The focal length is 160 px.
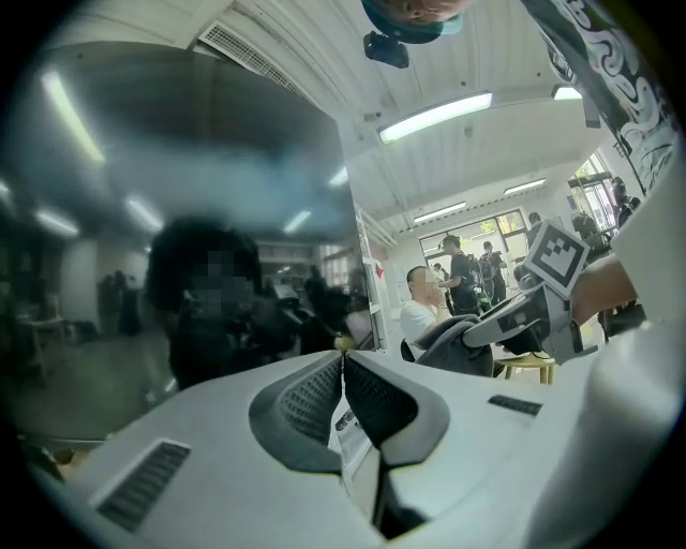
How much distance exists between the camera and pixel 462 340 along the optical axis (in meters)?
0.191

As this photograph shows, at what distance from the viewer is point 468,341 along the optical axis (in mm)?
181

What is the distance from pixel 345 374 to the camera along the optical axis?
0.332 ft

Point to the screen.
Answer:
(162,216)

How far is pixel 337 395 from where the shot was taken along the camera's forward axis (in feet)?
0.317

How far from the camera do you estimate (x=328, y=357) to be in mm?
96
